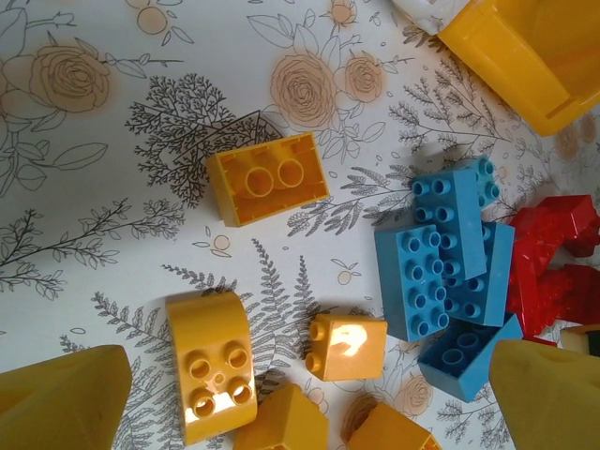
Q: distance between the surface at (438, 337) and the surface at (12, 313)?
about 0.231 metres
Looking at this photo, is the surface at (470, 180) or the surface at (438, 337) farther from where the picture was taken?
the surface at (438, 337)
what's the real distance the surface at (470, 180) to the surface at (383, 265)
about 0.070 metres
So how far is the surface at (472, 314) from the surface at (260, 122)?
about 0.167 metres
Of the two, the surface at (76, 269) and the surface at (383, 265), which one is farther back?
the surface at (383, 265)
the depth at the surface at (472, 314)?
about 0.219 metres
